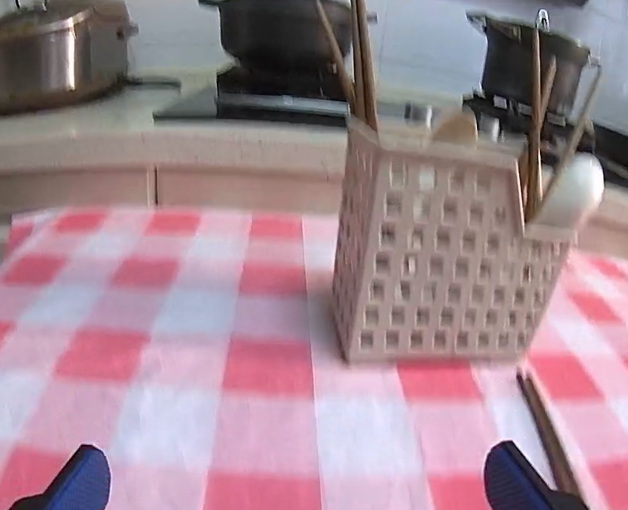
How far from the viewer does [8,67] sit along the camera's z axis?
58.9 centimetres

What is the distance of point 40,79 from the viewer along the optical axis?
2.036ft

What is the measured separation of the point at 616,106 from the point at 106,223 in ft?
4.31

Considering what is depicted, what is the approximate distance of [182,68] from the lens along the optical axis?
98.7 centimetres

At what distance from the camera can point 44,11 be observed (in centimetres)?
59.0

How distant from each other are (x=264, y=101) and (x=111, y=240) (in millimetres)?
348

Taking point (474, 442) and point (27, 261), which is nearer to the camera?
point (474, 442)

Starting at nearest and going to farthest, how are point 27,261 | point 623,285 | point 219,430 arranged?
point 219,430
point 27,261
point 623,285

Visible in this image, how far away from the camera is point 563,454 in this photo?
0.23 meters

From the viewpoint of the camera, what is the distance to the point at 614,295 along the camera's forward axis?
45.9 centimetres

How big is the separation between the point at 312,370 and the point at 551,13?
1163mm

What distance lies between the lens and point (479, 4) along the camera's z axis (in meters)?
0.95

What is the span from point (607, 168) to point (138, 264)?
83.9 centimetres

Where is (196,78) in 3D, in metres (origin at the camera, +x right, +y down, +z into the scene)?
(-0.265, -0.418, 0.986)

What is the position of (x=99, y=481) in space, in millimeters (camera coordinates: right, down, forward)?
(-54, 56, 96)

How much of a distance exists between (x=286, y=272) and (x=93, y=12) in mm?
607

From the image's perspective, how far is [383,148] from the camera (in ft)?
0.75

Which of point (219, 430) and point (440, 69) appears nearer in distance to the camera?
point (219, 430)

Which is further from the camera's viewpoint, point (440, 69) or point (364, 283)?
point (440, 69)

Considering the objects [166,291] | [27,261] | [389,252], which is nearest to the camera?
[389,252]

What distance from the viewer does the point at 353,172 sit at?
287mm

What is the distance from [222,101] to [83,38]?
0.28 metres

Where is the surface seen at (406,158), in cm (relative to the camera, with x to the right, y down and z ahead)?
(4.8, -5.2, 23.4)
